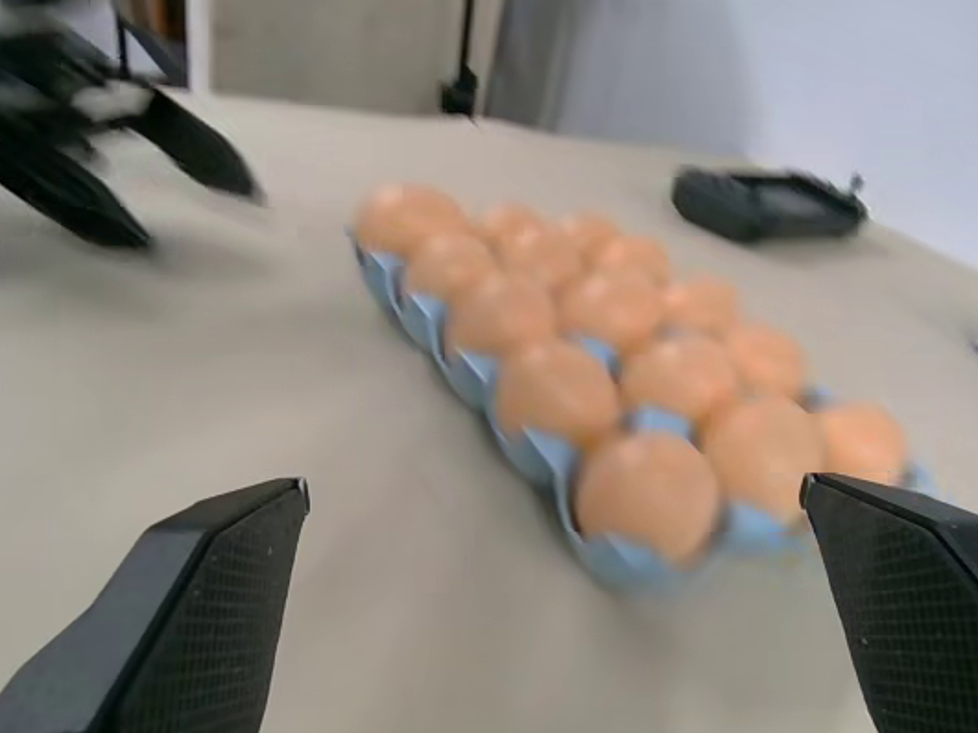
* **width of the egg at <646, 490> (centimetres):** 4.1
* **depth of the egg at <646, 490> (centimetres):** 20.2
